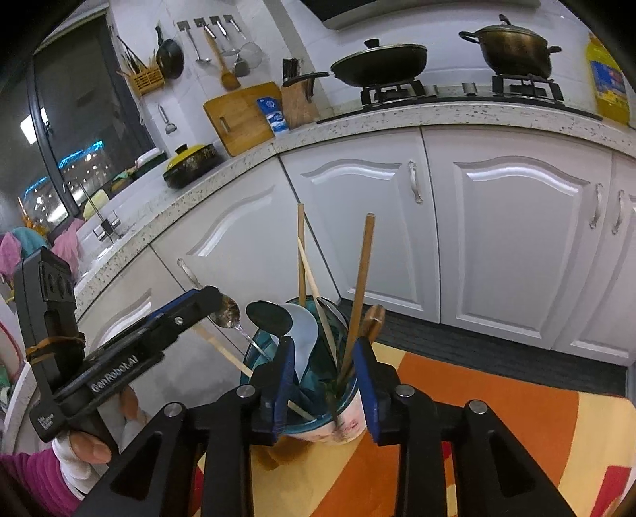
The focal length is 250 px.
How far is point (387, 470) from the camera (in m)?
0.20
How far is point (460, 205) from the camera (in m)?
0.48
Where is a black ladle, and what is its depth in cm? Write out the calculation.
Pixel: (268, 318)
Edges: (247, 306), (292, 327)
Size in the image = √((292 - 247)² + (327 - 306)²) = 50 px
Physical size ≈ 4.3 cm
Depth = focal length × physical size / size in the image = 250 × 4.3 / 50 = 21.5 cm
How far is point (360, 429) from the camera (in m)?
0.23
